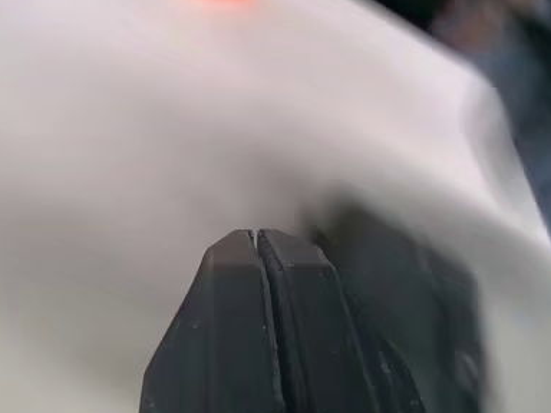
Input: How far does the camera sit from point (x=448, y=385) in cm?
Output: approx. 23.8 cm
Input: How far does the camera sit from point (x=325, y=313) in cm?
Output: approx. 6.9 cm
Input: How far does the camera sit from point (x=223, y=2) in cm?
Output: approx. 39.0 cm
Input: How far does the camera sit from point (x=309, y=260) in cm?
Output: approx. 7.8 cm
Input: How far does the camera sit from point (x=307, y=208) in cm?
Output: approx. 27.2 cm
